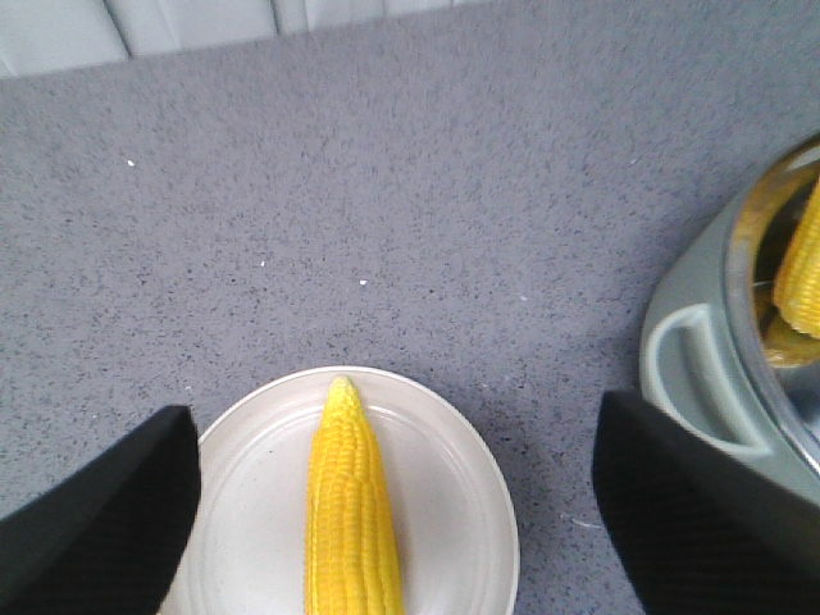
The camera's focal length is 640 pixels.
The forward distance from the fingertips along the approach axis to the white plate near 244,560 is 18cm.
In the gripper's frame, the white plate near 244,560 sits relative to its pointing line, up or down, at 20cm down.
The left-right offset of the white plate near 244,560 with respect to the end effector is 8cm left.
